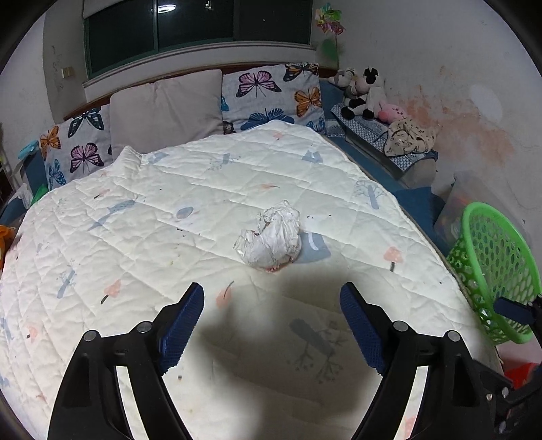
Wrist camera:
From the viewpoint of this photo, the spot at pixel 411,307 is 0.160 m away.
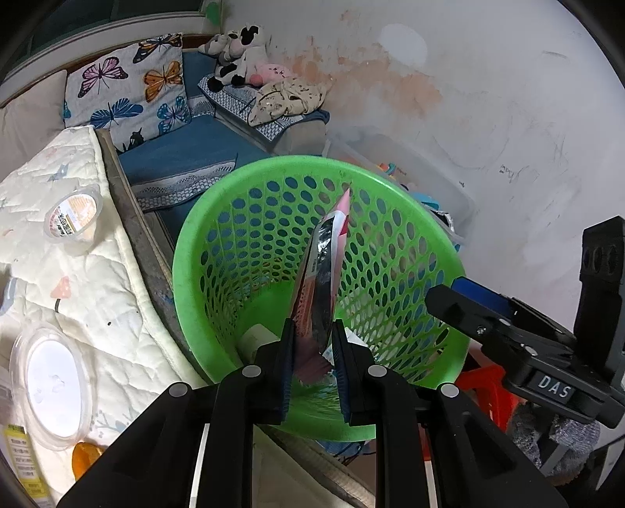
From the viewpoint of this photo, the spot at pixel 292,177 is 0.254 m away.
